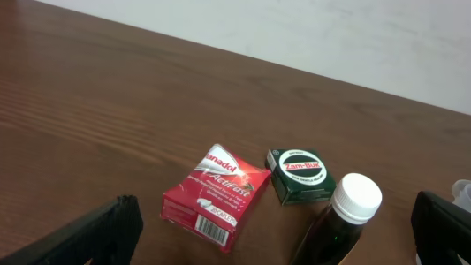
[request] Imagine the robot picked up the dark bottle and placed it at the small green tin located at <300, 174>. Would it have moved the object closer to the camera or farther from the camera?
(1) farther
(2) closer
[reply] 1
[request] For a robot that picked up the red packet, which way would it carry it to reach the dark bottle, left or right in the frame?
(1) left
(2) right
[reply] 2
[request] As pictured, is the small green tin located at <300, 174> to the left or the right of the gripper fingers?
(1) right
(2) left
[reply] 1
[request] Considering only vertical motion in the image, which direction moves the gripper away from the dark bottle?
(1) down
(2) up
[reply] 2
